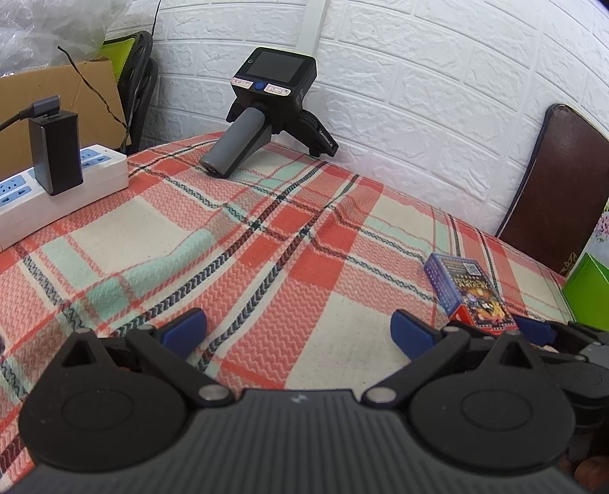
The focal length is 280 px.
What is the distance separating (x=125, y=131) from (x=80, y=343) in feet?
1.402

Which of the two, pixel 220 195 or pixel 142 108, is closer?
pixel 220 195

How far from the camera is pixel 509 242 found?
364 millimetres

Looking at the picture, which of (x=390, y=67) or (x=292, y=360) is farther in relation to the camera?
(x=390, y=67)

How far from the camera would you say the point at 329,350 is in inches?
5.71

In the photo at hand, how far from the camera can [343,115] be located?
15.68 inches

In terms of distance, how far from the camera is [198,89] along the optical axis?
0.456m

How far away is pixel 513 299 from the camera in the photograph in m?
0.228

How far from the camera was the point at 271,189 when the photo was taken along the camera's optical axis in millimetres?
281

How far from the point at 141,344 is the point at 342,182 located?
31.2 cm

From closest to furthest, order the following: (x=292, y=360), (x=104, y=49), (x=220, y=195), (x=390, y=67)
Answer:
(x=292, y=360), (x=220, y=195), (x=390, y=67), (x=104, y=49)

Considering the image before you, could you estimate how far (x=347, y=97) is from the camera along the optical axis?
1.256ft

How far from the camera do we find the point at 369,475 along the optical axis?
0.036 m

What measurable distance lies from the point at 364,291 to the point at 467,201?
1.013ft

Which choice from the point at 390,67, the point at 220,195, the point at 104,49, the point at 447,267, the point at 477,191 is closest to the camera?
the point at 447,267

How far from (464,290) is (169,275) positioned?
0.213 m

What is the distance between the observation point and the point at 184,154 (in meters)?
0.315

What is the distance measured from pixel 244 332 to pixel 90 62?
18.28 inches

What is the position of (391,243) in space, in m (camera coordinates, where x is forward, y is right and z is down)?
(0.252, 0.088, -0.002)

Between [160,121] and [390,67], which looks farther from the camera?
[160,121]

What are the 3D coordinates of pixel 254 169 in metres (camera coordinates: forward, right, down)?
(0.320, -0.049, -0.088)

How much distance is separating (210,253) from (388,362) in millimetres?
135

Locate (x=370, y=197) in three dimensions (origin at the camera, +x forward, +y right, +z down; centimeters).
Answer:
(33.1, 8.9, -5.8)
